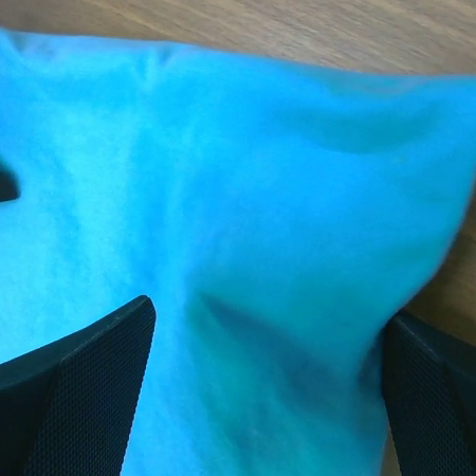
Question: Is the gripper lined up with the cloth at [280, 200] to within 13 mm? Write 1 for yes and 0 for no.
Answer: 0

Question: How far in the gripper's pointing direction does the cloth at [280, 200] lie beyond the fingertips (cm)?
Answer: 2.5

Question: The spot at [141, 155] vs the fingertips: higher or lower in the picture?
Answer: higher

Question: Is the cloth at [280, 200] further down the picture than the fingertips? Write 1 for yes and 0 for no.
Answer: 0

